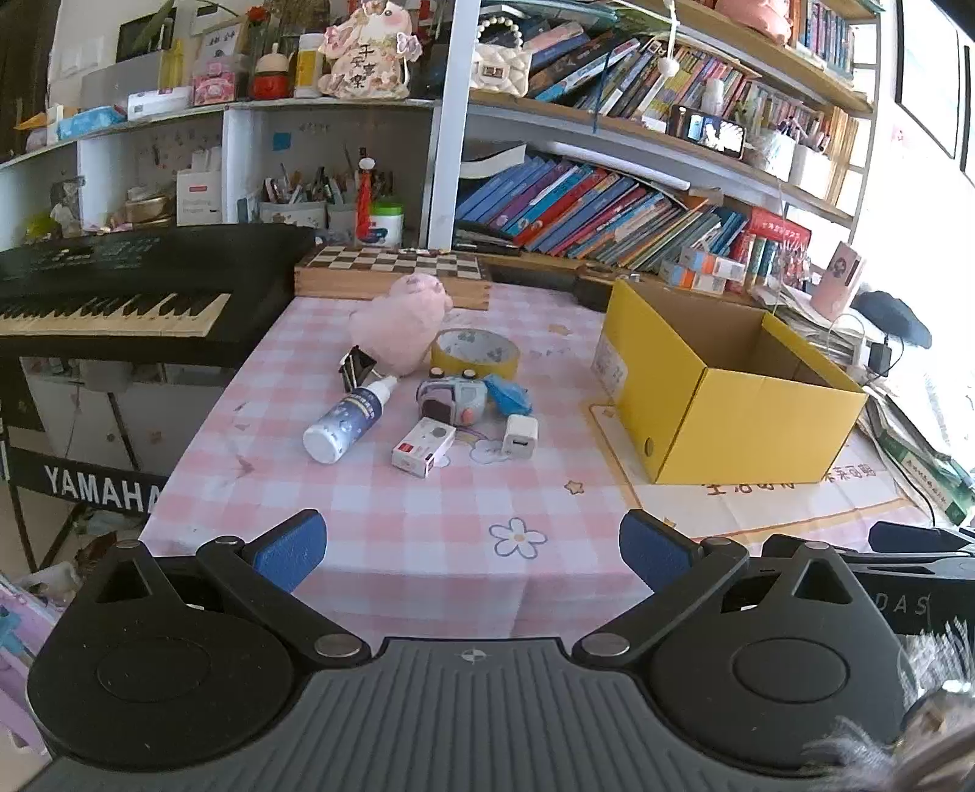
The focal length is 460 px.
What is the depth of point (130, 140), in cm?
73.0
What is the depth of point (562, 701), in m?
0.05
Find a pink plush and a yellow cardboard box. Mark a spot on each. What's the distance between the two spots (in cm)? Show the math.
Pink plush: at (397, 325), depth ≈ 42.2 cm
Yellow cardboard box: at (719, 394), depth ≈ 31.9 cm
Offset across the image ≈ 27.1 cm
Depth offset = 42.2 - 31.9 = 10.3 cm
Distance = sqrt(offset across the image^2 + depth offset^2) = sqrt(27.1^2 + 10.3^2) = 29.0 cm
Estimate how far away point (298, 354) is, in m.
0.48
